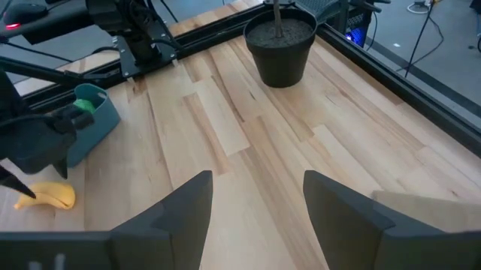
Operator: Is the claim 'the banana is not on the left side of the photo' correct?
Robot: no
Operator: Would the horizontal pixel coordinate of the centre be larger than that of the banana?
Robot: yes
